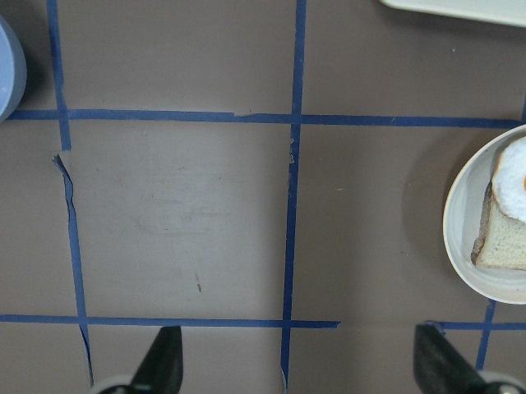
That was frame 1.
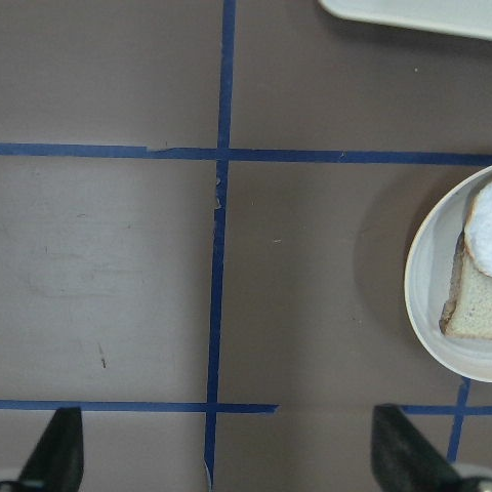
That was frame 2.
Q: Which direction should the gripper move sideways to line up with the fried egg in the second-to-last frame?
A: Right
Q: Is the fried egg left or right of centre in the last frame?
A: Right
